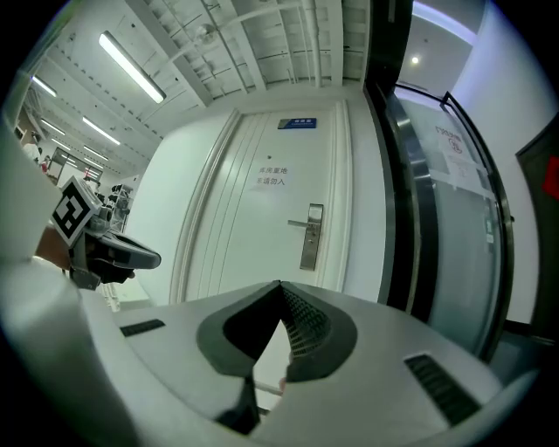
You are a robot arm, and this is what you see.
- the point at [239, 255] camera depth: 28.3 in
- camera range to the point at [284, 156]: 33.2 in
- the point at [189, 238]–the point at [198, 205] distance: 9.5 in
